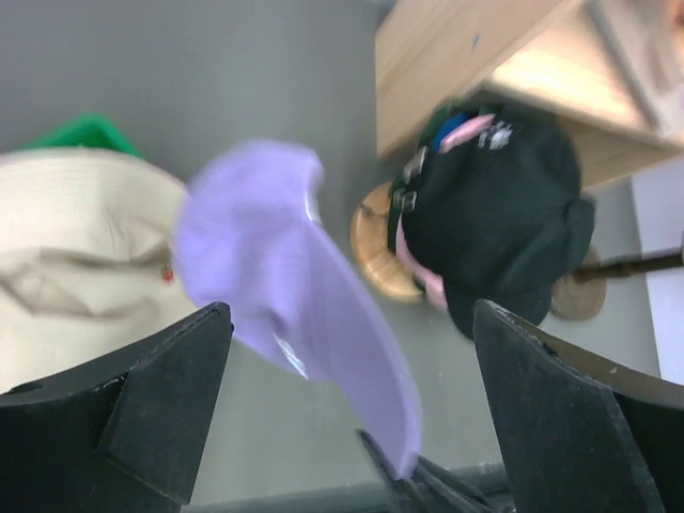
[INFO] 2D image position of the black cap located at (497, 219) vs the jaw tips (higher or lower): higher
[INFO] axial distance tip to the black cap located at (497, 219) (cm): 16.1
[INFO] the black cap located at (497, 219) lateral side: right
